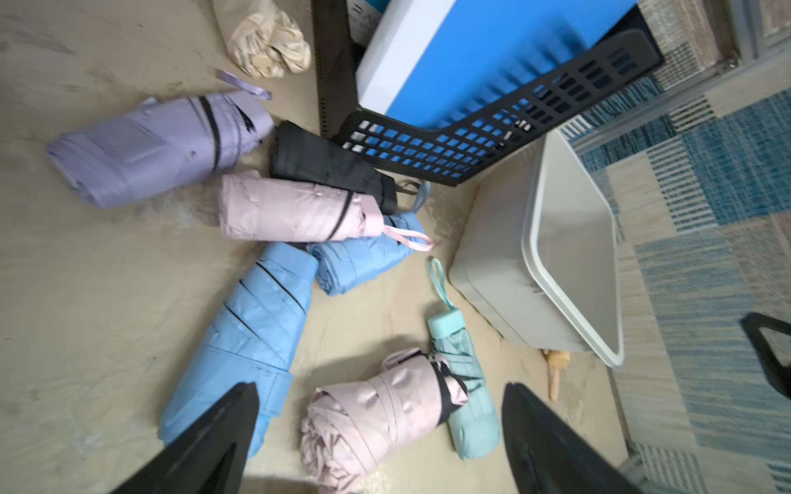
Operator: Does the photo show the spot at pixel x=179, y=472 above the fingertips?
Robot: no
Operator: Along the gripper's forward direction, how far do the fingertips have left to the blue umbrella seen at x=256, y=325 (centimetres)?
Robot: 10.8
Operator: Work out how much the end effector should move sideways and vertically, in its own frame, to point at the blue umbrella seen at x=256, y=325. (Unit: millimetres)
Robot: 101 left / 70 down
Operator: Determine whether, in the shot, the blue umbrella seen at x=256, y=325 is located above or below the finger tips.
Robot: above
